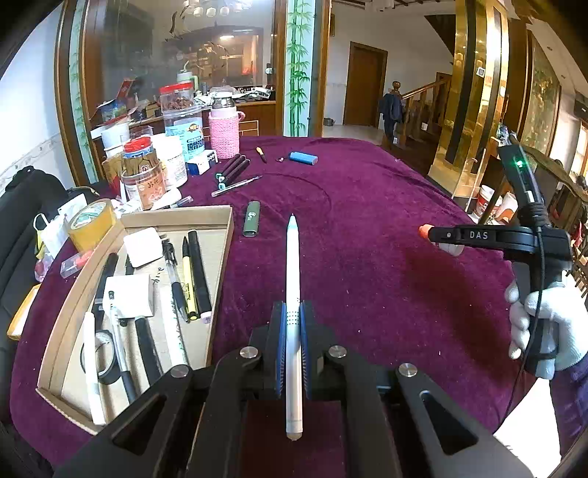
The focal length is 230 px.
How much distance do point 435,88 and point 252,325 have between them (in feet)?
13.916

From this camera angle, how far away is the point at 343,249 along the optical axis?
311 millimetres

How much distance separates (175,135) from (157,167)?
116 millimetres

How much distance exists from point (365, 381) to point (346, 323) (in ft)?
0.561

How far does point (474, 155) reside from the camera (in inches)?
58.58

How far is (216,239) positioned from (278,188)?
7.44 inches

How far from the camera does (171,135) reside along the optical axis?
1.432 feet

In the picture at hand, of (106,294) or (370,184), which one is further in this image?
(370,184)

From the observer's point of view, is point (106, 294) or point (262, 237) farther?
point (262, 237)

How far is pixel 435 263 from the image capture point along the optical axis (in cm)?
29.4

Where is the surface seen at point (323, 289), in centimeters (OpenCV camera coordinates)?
(3.5, 4.9, 25.8)

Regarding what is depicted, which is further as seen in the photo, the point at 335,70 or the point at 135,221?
the point at 335,70

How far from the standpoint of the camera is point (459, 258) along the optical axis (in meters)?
0.303

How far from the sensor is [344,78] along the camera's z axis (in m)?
3.741

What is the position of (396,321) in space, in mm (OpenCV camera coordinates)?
(116, 83, 224)

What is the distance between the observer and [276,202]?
39.9cm

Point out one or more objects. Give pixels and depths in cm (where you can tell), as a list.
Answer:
- purple tablecloth [368, 228]: 35.2 cm
- green lighter [252, 219]: 33.9 cm
- cardboard tray [221, 254]
- blue case [303, 158]: 54.8 cm

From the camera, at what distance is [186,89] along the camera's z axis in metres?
0.386
